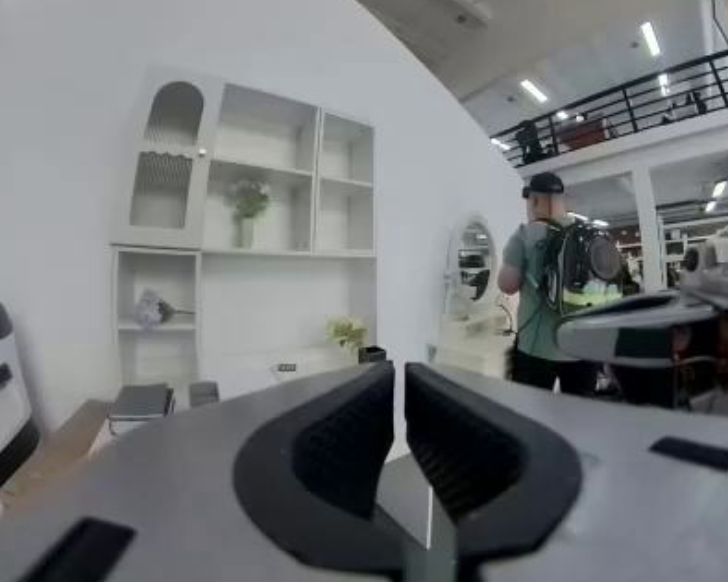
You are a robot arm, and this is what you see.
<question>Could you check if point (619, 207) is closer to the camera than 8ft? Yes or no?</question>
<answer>no</answer>
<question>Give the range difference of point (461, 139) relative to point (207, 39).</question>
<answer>About 3.1ft further away.</answer>
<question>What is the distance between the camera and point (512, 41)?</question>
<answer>11.6ft or so.</answer>
